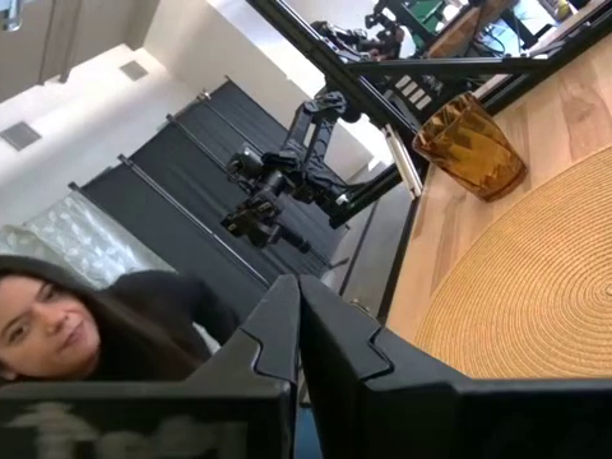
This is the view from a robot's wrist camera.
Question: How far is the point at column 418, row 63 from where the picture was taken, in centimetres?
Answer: 69.4cm, roughly.

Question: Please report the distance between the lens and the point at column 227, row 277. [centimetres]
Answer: 298.3cm from the camera.

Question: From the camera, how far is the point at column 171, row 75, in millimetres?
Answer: Roughly 3833mm.

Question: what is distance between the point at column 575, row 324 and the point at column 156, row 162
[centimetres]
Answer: 321.7cm or so.

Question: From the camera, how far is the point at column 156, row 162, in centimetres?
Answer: That's 316.2cm.

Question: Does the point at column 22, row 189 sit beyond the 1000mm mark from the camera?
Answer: Yes.

